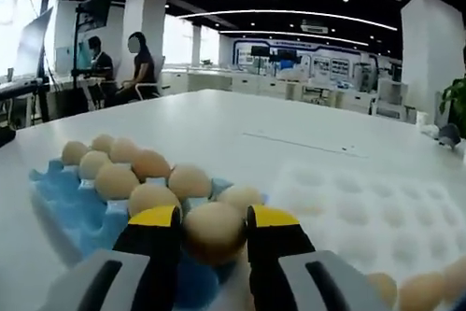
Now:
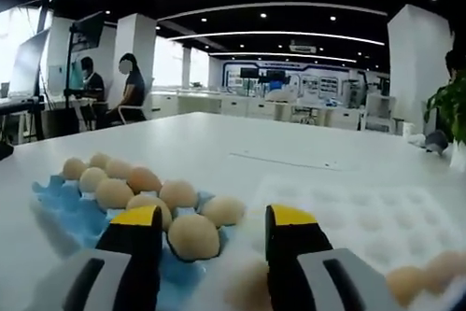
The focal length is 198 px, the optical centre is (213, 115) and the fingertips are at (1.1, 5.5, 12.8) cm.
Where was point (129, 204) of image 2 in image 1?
[133, 193]
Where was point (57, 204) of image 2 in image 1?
[55, 193]
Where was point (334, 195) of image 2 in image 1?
[355, 184]
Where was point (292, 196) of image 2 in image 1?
[311, 184]
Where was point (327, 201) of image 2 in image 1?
[348, 190]
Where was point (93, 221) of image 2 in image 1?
[93, 213]
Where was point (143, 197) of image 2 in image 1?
[150, 187]
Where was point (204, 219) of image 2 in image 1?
[219, 212]
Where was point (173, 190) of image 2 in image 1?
[183, 179]
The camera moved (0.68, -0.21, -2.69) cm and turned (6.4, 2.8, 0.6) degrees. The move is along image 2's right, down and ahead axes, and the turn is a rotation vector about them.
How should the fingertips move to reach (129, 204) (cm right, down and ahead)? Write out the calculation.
Same point in image 1: (133, 193)
Lens distortion: too large to triangulate
Estimated depth ~ 15.1 cm
Right of the camera ~ -7.4 cm
Down from the camera ~ 7.8 cm
Offset = (right, down, depth) - fingertips = (-7.4, 7.8, 15.1) - (1.1, 5.5, 12.8) = (-8.5, 2.3, 2.3) cm
Between the fingers? no
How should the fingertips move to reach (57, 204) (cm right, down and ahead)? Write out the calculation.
Same point in image 1: (55, 193)
Lens distortion: too large to triangulate
Estimated depth ~ 15.8 cm
Right of the camera ~ -18.1 cm
Down from the camera ~ 10.2 cm
Offset = (right, down, depth) - fingertips = (-18.1, 10.2, 15.8) - (1.1, 5.5, 12.8) = (-19.2, 4.7, 3.0) cm
Between the fingers? no
